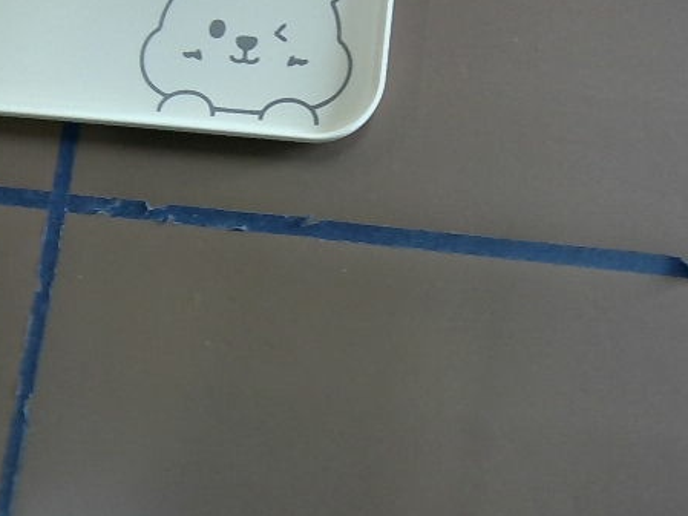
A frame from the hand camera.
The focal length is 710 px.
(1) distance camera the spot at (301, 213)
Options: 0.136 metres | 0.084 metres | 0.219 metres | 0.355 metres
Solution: 0.355 metres
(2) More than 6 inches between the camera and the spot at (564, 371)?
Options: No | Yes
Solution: Yes
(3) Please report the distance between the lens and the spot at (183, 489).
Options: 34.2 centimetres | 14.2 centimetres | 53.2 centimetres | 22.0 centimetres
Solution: 34.2 centimetres
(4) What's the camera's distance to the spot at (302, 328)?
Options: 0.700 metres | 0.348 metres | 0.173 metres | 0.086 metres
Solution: 0.348 metres
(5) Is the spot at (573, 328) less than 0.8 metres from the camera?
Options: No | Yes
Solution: Yes
